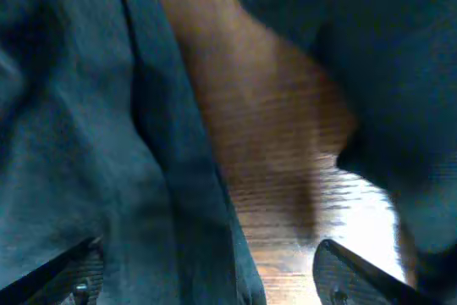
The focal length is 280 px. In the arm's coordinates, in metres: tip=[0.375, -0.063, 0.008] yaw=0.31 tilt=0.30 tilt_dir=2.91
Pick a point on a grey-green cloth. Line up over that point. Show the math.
Grey-green cloth: pixel (77, 158)
Going straight down, the gripper lands at: (218, 230)
Error right in the picture ~ -0.060 m
Error up in the picture ~ 0.025 m
Picture right, in the arm's axes = (cos(yaw), sin(yaw)) = (cos(0.31), sin(0.31)) = (0.952, 0.305)
Picture up, in the arm's axes = (-sin(yaw), cos(yaw)) = (-0.305, 0.952)
Move = error right * picture right + error up * picture up = -0.060 * (0.952, 0.305) + 0.025 * (-0.305, 0.952) = (-0.065, 0.006) m
Goal = tip + move = (0.375, -0.063) + (-0.065, 0.006) = (0.310, -0.057) m
Length of the move = sqrt((-0.065)**2 + 0.006**2) = 0.065 m
Lined up before the move (within 0.02 m)? 0.065 >= 0.02, so no
